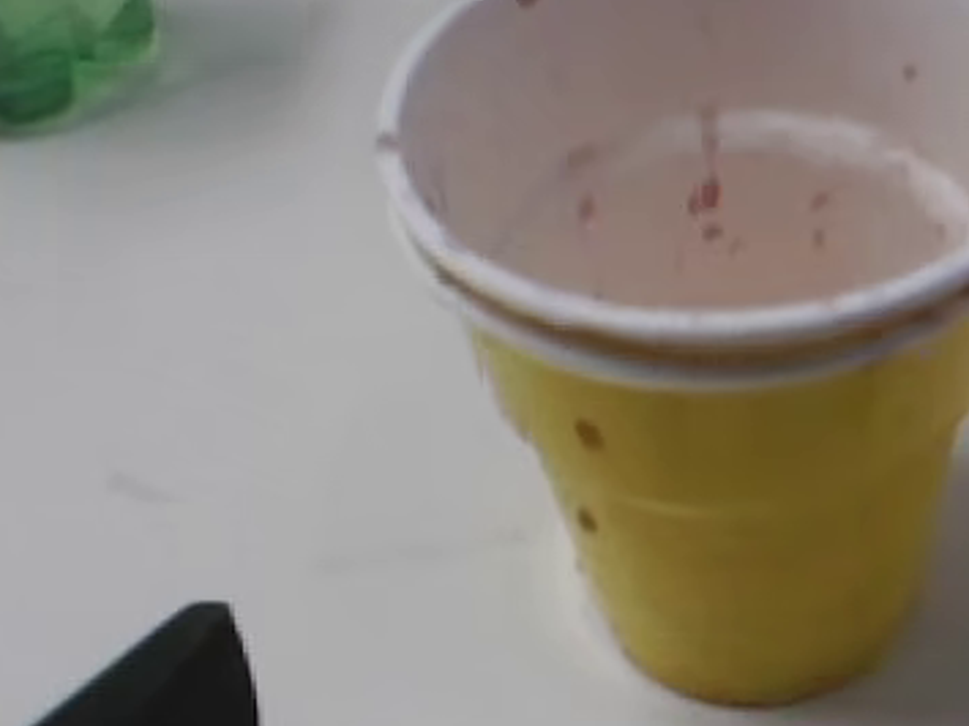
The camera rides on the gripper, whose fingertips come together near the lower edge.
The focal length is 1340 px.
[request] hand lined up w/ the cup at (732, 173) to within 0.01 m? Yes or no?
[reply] No
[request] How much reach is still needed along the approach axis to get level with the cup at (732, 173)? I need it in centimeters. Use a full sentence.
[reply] Counting only the direction the gripper points, the cup at (732, 173) is ahead of the jaw tips by 7.0 cm.
